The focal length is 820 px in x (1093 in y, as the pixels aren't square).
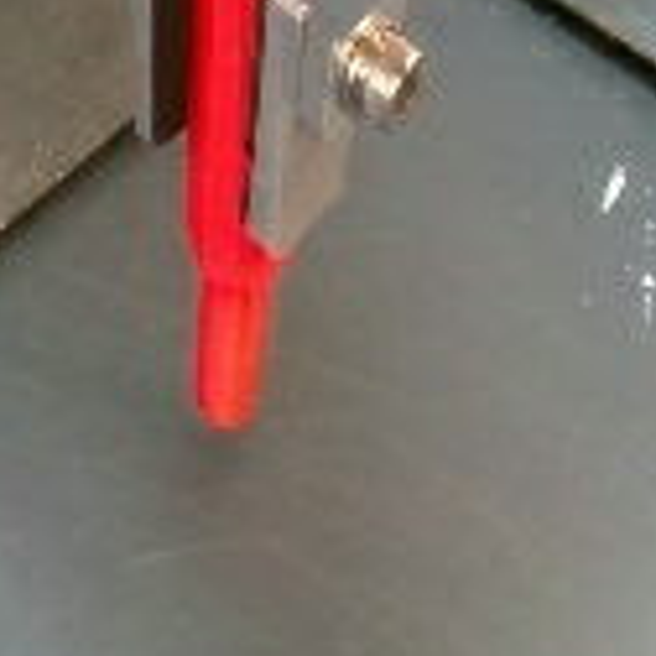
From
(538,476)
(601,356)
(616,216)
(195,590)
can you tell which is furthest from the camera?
(616,216)

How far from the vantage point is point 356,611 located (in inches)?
7.70

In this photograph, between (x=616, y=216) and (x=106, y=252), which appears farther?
(x=616, y=216)

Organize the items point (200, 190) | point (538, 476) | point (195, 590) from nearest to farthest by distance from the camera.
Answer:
point (200, 190) → point (195, 590) → point (538, 476)

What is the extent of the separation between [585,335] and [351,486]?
0.254ft

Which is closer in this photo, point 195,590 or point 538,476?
point 195,590

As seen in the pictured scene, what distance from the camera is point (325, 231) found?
24.8 cm

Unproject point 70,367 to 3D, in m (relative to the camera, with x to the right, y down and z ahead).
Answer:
(-0.070, 0.008, 0.215)

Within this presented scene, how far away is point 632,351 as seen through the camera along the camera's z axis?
0.792 feet

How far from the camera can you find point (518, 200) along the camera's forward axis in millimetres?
263

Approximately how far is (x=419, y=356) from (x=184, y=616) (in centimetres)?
8.5

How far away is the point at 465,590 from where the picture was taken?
20.2cm

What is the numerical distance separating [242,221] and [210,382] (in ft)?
0.18

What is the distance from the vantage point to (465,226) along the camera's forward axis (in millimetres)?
255

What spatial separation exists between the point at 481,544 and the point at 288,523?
0.05 m

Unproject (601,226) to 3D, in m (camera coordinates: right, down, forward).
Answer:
(0.080, -0.023, 0.262)

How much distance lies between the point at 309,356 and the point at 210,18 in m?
0.11

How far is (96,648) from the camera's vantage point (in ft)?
0.60

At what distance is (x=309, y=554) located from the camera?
0.658ft

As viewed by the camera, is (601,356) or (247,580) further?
(601,356)

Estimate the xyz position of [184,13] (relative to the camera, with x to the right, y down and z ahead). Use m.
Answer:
(-0.024, -0.039, 0.133)

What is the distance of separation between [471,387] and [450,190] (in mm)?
55

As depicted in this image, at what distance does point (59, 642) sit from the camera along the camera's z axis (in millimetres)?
181
